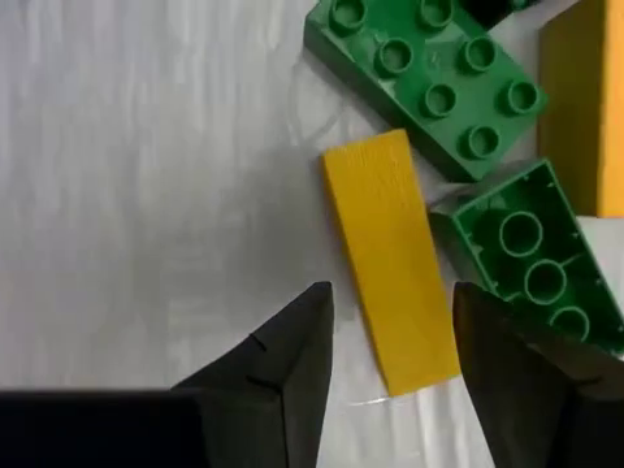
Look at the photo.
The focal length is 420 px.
Input: Nearer to camera: point (x=280, y=182), or point (x=469, y=382)? Answer in a sentence.
Output: That's point (x=469, y=382).
Input: Find the distance between point (x=406, y=243) and the camera. Report lengths in cm. Answer in a sentence.
Output: I'd estimate 11.9 cm.
Input: How much distance lies between point (x=345, y=226) and point (x=280, y=182), point to point, in cm? Tell me briefly.
Output: Close to 2.6 cm.
Input: Let me know the depth of point (x=7, y=55). Report lengths in cm. Tell me briefly.
Output: Looks like 12.4 cm.
